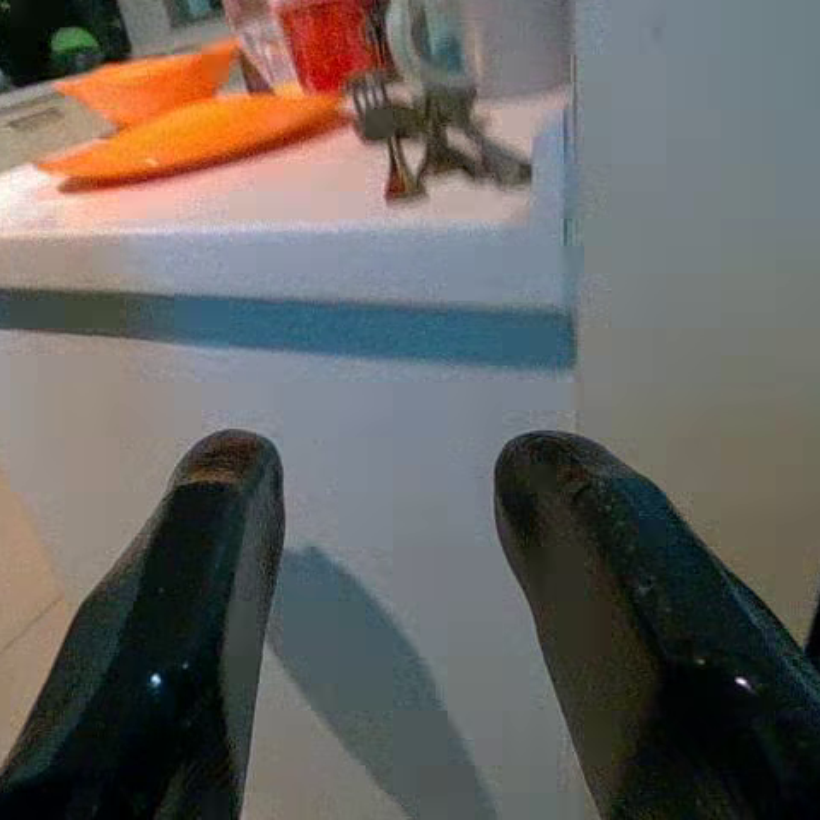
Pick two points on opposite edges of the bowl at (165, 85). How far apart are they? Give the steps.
Physical span ~ 14.4 cm
Edges: (82, 103), (228, 73)
Span in pixels = sqrt((228 - 82)**2 + (103 - 73)**2) = 149 px
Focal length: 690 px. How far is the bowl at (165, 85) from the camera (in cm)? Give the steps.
Distance from the camera = focal length * physical span / span in pixels = 690 * 14.4 / 149 = 66.7 cm
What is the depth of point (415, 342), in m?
0.320
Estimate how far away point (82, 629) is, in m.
0.065
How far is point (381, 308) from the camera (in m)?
0.319
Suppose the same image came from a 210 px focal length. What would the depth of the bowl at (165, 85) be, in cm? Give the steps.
Distance from the camera = focal length * physical span / span in pixels = 210 * 14.4 / 149 = 20.3 cm
